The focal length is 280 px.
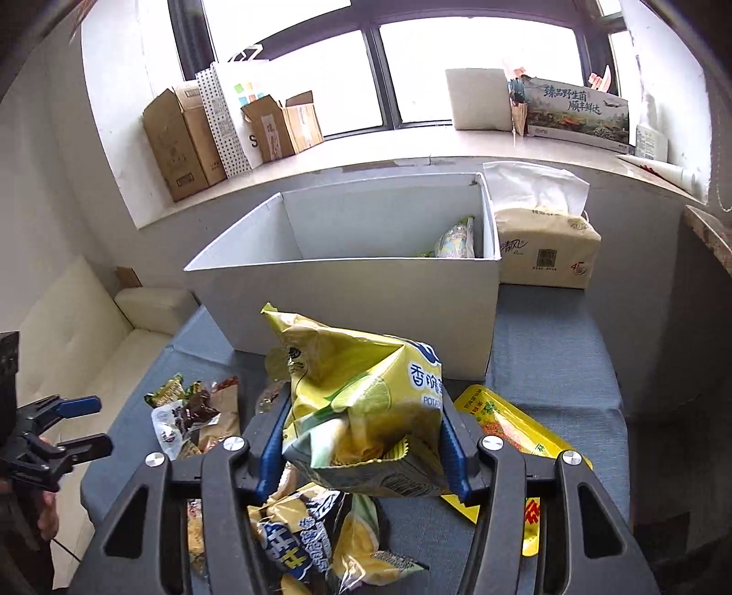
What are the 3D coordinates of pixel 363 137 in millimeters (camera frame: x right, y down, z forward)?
(10, -531, 713)

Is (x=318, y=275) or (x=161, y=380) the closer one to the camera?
(x=318, y=275)

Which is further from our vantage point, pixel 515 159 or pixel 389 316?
pixel 515 159

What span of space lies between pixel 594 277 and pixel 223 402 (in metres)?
0.472

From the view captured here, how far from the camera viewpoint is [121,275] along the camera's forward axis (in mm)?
950

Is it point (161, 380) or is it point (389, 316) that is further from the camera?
point (161, 380)

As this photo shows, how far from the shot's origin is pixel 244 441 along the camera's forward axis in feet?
0.243

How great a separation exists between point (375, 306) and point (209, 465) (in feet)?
0.506

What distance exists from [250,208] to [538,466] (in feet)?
1.945

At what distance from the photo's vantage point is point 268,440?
0.078 metres

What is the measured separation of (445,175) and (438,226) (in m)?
0.069

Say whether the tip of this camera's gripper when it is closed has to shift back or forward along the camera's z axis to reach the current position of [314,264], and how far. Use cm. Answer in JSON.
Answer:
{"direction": "forward", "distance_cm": 6.0}

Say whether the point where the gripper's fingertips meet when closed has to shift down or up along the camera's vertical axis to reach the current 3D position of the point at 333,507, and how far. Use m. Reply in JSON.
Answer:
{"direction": "down", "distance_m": 0.076}

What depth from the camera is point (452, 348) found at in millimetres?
205

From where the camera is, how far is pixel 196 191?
0.745m

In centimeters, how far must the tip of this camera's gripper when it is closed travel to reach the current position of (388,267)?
8.2

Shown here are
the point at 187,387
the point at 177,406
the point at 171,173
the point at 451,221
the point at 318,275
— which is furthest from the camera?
the point at 171,173

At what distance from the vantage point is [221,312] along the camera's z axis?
27.1cm

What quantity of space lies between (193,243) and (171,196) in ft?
1.223

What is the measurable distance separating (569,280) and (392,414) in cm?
31.0

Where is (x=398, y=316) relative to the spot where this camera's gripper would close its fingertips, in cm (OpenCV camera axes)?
(2.6, -3.7, 7.0)

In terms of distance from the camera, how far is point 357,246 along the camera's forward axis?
40.1cm

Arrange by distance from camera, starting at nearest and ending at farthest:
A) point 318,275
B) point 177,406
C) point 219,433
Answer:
point 318,275
point 219,433
point 177,406

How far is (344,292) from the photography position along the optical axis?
0.651 feet

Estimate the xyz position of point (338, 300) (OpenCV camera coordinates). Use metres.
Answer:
(-0.016, -0.012, 0.205)

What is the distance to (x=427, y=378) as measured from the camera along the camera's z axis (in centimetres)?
9.4

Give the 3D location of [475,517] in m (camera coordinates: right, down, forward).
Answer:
(0.076, 0.133, 0.140)
